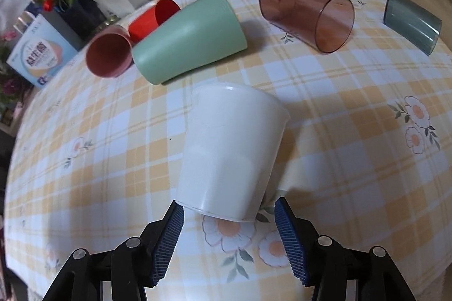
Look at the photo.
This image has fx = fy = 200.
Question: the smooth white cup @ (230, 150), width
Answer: approx. 5.3 cm

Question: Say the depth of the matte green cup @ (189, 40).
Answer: approx. 14.9 cm

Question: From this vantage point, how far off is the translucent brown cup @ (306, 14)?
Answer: approx. 13.2 cm

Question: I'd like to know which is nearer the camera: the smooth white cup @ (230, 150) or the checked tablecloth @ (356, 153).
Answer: the smooth white cup

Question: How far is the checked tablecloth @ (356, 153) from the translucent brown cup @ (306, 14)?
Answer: approx. 13.1 cm

